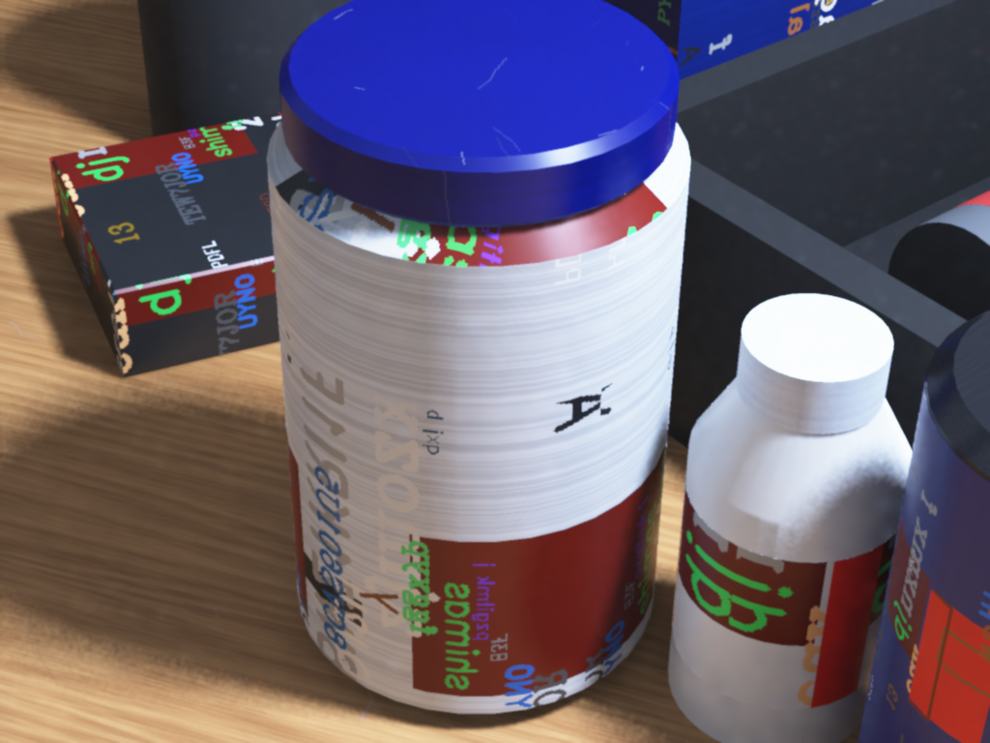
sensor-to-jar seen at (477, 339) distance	354 mm.
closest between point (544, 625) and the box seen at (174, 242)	Point (544, 625).
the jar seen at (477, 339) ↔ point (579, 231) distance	28 mm.
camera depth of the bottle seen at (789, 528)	375 mm.
